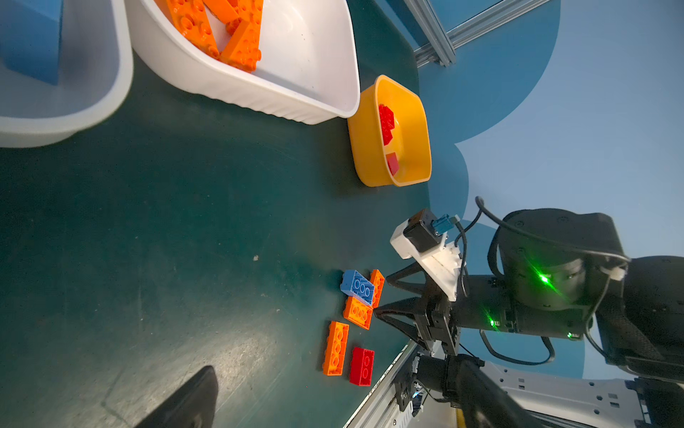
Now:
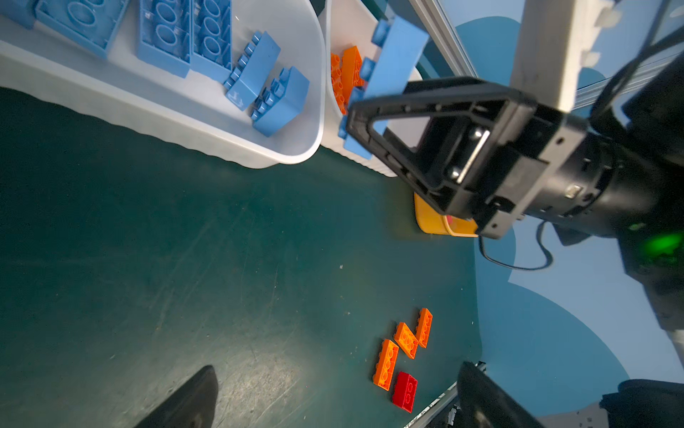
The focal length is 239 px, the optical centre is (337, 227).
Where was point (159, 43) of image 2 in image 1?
out of view
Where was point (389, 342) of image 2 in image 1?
[336, 324]
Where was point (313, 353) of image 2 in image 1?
[230, 377]
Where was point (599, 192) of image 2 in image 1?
moved
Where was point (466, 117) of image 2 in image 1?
moved
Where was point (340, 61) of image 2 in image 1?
out of view
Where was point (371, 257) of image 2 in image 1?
[301, 234]
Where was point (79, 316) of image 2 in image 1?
out of view
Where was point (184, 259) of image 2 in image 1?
out of view
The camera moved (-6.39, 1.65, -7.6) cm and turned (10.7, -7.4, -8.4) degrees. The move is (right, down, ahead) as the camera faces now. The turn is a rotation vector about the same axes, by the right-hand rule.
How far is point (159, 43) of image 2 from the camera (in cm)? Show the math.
In image 1: out of view, so can't triangulate
Estimated depth ~ 17.5 cm
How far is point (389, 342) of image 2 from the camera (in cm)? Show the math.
In image 1: (336, 324)
Lens distortion: small, but non-square pixels can throw off triangulation
Estimated depth ~ 37.4 cm
